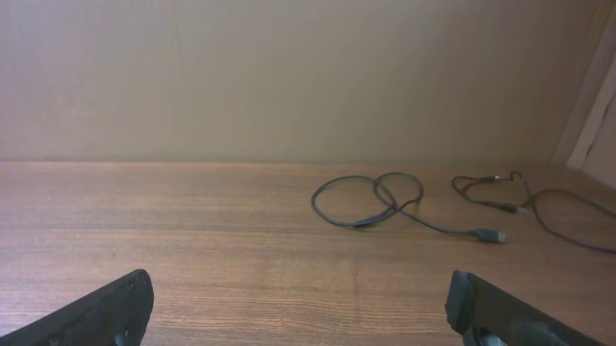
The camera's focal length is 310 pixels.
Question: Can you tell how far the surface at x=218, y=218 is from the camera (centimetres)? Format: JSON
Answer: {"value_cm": 46}

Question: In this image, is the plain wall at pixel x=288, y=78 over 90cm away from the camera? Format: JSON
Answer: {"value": false}

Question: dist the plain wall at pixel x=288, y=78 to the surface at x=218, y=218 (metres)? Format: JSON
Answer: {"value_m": 0.29}

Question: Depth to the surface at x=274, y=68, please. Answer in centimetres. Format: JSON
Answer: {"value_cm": 57}

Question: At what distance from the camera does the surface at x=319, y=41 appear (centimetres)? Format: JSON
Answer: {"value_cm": 55}

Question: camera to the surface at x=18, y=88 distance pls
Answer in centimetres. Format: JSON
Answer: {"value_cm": 59}

